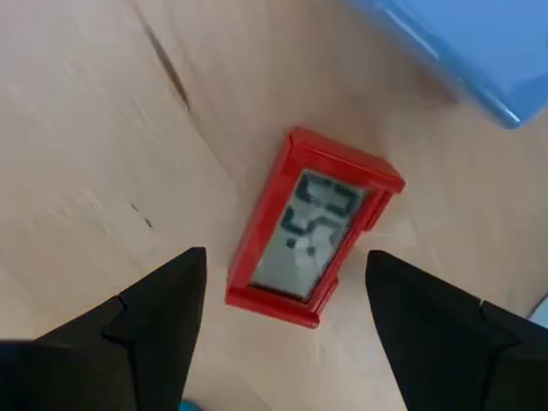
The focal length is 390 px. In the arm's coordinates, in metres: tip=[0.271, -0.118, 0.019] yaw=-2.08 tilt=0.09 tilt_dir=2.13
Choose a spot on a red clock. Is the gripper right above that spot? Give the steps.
Red clock: pixel (314, 229)
Going straight down, the gripper lands at: (282, 232)
Gap right in the picture ≈ 0.010 m
Gap up in the picture ≈ 0.001 m
Picture right, in the arm's axes = (cos(yaw), sin(yaw)) = (cos(-2.08), sin(-2.08)) = (-0.487, -0.873)
Picture up, in the arm's axes = (-sin(yaw), cos(yaw)) = (0.873, -0.487)
Move = gap right × picture right + gap up × picture up = 0.010 × (-0.487, -0.873) + 0.001 × (0.873, -0.487) = (-0.004, -0.009) m
Target = tip + move = (0.271, -0.118) + (-0.004, -0.009) = (0.267, -0.127) m
Distance to move = √((-0.004)² + (-0.009)²) = 0.010 m
Lined up (within 0.02 m)? 0.010 < 0.02, so yes
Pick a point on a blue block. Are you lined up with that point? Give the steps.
Blue block: pixel (474, 30)
Going straight down, the gripper lands at: (282, 232)
Gap right in the picture ≈ 0.041 m
Gap up in the picture ≈ 0.060 m
Picture right, in the arm's axes = (cos(yaw), sin(yaw)) = (cos(-2.08), sin(-2.08)) = (-0.487, -0.873)
Picture up, in the arm's axes = (-sin(yaw), cos(yaw)) = (0.873, -0.487)
Move = gap right × picture right + gap up × picture up = 0.041 × (-0.487, -0.873) + 0.060 × (0.873, -0.487) = (0.032, -0.065) m
Target = tip + move = (0.271, -0.118) + (0.032, -0.065) = (0.303, -0.183) m
Distance to move = √(0.032² + (-0.065)²) = 0.072 m
Lined up (within 0.02 m)? 0.072 ≥ 0.02, so no
